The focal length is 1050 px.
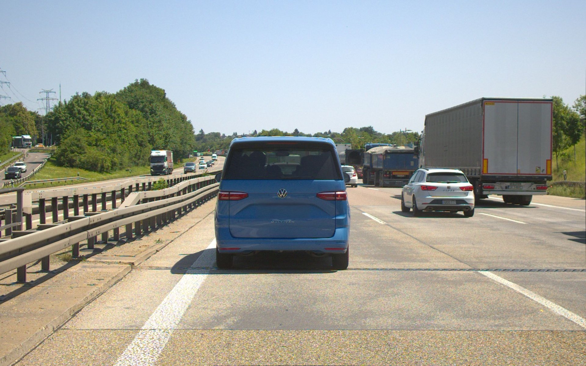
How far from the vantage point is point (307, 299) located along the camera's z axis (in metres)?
11.3

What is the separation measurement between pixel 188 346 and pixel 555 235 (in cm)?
1498

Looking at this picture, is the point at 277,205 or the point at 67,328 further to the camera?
the point at 277,205

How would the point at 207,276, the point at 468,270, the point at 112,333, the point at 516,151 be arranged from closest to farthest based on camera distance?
the point at 112,333
the point at 207,276
the point at 468,270
the point at 516,151

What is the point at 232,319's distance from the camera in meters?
9.85

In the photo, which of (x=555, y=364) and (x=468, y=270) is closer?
(x=555, y=364)

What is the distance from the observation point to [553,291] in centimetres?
1216

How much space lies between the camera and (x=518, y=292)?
39.6 ft

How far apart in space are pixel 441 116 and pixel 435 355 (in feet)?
136

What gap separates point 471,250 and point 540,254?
130 centimetres

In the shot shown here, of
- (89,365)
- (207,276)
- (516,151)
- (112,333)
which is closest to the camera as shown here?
(89,365)

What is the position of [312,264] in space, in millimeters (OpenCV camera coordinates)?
(313, 1237, 15226)

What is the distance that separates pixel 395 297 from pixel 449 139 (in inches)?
1403

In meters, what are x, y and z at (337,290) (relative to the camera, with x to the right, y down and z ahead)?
(0.53, 1.27, 12.09)

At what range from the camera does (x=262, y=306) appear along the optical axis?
10836 mm

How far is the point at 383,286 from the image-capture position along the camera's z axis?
12.6 meters

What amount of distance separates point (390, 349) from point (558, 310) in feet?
9.66

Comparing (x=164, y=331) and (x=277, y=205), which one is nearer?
(x=164, y=331)

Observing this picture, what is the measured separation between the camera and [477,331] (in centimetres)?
935

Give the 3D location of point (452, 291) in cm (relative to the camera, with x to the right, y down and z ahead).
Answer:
(186, 129, 1211)

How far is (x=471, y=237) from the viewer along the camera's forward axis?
69.3 ft

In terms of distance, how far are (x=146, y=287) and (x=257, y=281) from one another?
144 cm

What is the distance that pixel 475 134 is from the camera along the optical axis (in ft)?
133
